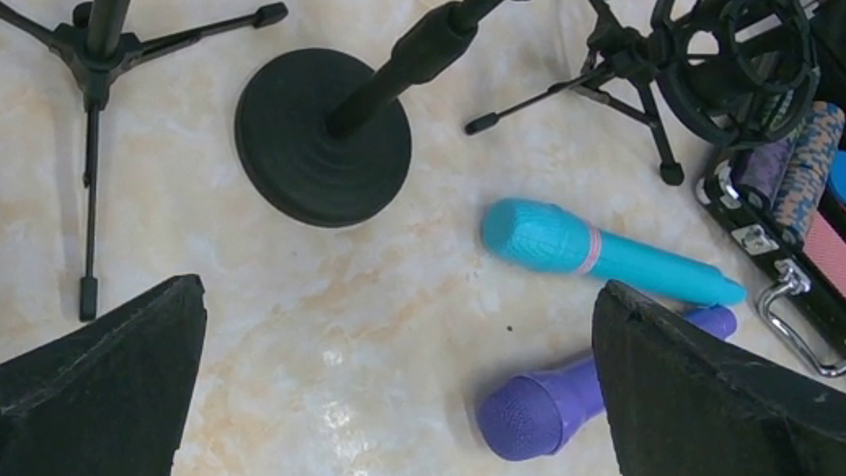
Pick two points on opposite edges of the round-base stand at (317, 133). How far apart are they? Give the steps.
Real size ~ 10.7 cm
Edges: (263, 69), (382, 210)
Size in pixels = sqrt((382 - 263)**2 + (210 - 69)**2) = 185 px
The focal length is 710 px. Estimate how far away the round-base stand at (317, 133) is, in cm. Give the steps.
Depth = focal length * real size / size in pixels = 710 * 10.7 / 185 = 41.1 cm
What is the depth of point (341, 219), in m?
0.410
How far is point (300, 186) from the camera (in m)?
0.397
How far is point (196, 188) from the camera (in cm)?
38.6
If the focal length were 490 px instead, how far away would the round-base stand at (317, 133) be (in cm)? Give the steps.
Depth = focal length * real size / size in pixels = 490 * 10.7 / 185 = 28.3 cm
